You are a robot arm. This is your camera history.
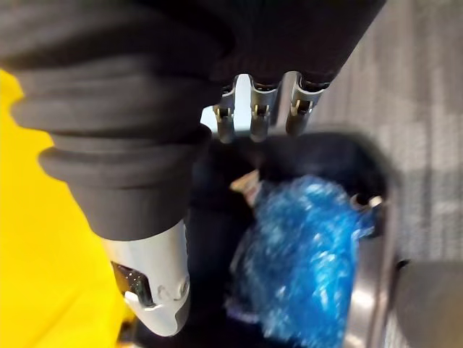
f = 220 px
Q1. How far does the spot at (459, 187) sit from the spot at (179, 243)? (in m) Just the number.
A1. 0.679

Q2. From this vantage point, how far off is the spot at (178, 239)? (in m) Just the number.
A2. 0.069

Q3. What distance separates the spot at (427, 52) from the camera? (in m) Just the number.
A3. 0.594

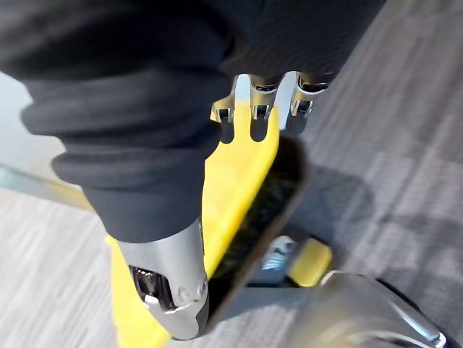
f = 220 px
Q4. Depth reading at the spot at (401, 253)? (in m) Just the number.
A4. 0.529

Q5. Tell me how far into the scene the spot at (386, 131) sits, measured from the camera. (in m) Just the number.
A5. 0.615

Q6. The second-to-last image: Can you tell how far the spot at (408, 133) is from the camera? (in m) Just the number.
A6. 0.568

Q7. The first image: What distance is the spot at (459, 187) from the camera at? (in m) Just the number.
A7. 0.481

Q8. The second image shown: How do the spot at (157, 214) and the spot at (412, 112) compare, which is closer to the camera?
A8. spot at (157, 214)

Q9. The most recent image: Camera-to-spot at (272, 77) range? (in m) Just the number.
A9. 0.130

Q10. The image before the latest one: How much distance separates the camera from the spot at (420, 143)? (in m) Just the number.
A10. 0.548

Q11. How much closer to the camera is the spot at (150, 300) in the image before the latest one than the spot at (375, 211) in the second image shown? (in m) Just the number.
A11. 0.492

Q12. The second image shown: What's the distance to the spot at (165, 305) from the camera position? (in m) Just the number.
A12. 0.079

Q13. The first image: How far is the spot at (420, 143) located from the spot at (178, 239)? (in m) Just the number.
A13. 0.706

